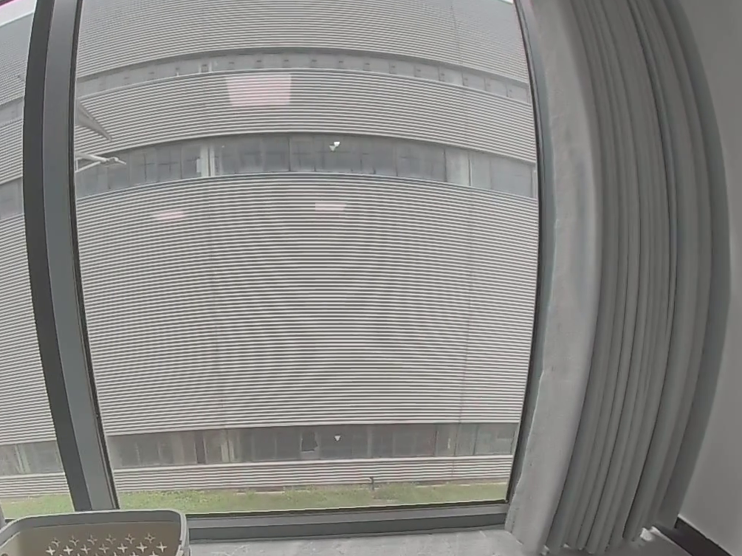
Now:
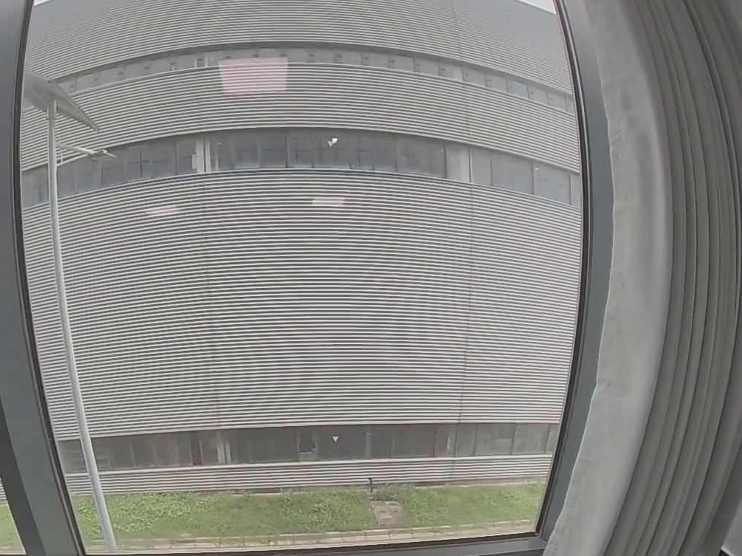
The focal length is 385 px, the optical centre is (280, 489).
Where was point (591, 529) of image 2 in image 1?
[544, 488]
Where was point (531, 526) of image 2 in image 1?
[502, 496]
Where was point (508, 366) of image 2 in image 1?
[474, 357]
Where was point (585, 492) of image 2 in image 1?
[538, 458]
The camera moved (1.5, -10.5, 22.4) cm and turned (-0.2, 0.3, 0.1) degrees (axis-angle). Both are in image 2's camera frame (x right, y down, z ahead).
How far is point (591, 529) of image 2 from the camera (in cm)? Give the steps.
Same point in image 1: (544, 488)
Lens distortion: too large to triangulate
Estimated depth ≈ 76.9 cm
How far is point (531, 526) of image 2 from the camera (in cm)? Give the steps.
Same point in image 1: (502, 496)
Lens distortion: too large to triangulate
Estimated depth ≈ 110.2 cm
